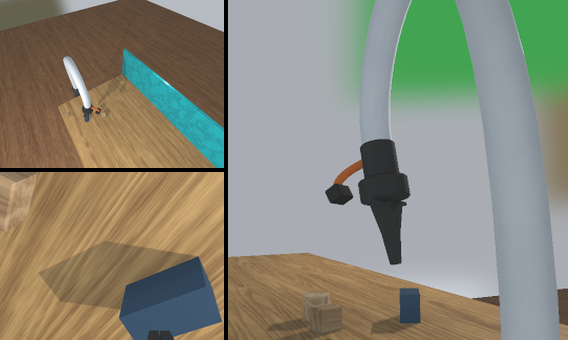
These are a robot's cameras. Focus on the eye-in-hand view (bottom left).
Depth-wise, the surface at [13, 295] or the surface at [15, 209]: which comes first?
the surface at [15, 209]

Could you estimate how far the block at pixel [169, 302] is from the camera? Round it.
approx. 16 cm

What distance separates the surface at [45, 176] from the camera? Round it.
approx. 18 cm

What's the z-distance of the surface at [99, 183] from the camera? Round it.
approx. 18 cm

